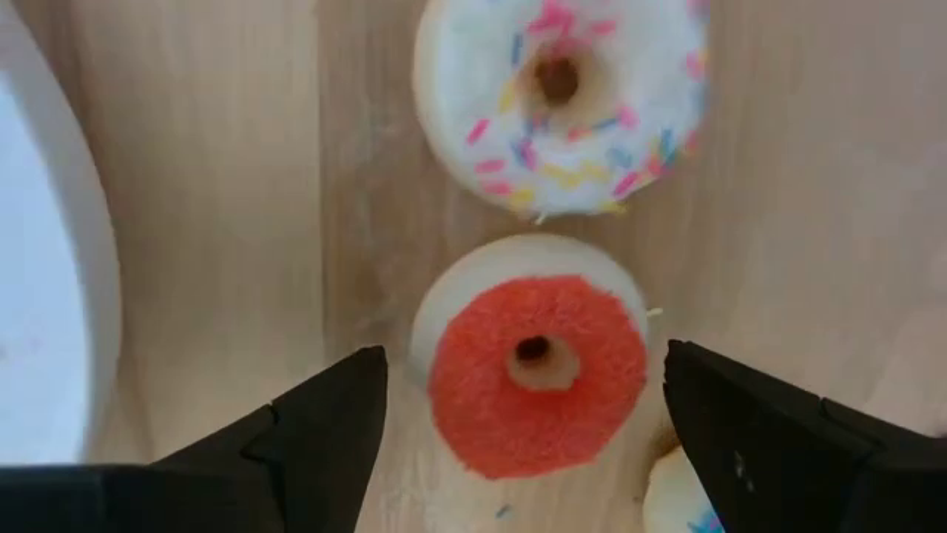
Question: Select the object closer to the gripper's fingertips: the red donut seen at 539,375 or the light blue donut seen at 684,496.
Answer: the red donut

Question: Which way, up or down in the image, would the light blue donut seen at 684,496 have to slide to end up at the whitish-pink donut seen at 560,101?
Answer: up

